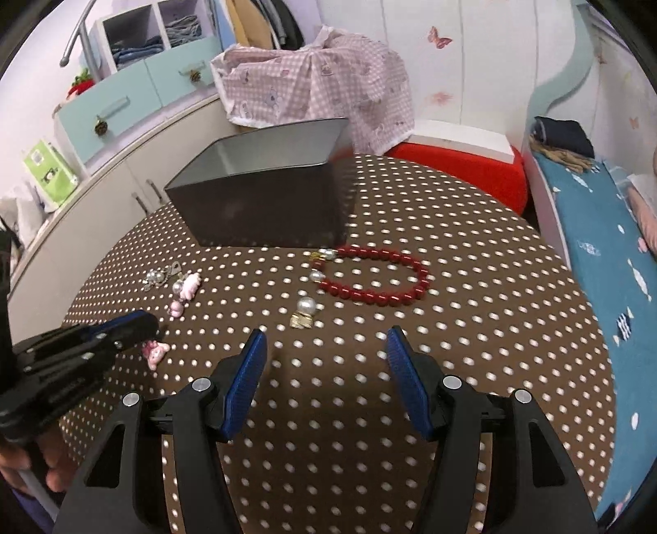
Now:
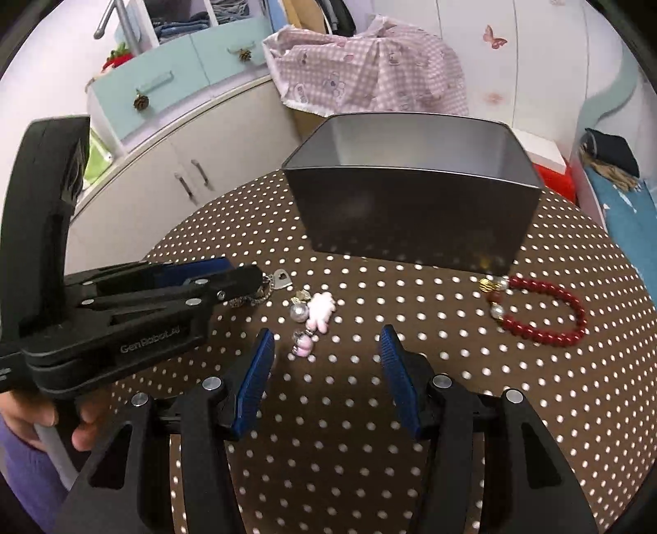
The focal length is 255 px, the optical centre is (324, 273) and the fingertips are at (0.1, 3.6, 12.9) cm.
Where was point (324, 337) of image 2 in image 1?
[191, 303]
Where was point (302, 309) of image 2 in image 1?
[179, 285]
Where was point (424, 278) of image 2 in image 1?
[266, 257]
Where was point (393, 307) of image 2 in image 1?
[238, 280]
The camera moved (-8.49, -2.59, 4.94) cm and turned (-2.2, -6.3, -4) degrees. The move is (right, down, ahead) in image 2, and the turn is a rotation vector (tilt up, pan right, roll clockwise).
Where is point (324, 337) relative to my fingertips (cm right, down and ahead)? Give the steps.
In image 1: (191, 303)
Lens distortion: too large to triangulate
Estimated depth ≈ 14.2 cm
Right of the camera = (x - centre x) * depth / focal length = (324 - 324) * 14.2 / 255 = 0.0 cm
Down from the camera = (y - centre y) * depth / focal length = (337 - 273) * 14.2 / 255 = 3.6 cm
From the fingertips = (right, down, depth) - fingertips = (0.0, 3.6, 14.2) - (0.1, 3.6, 12.9) = (-0.1, 0.0, 1.3) cm
Between the fingers? maybe
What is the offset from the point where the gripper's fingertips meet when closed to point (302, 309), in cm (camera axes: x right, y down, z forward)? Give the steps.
In image 1: (179, 285)
Lens distortion: too large to triangulate
Estimated depth ≈ 14.7 cm
Right of the camera = (x - centre x) * depth / focal length = (302 - 324) * 14.7 / 255 = -1.3 cm
Down from the camera = (y - centre y) * depth / focal length = (309 - 273) * 14.7 / 255 = 2.1 cm
From the fingertips = (right, down, depth) - fingertips = (-1.3, 2.1, 14.7) - (0.1, 3.6, 12.9) = (-1.4, -1.5, 1.8) cm
Between the fingers? no
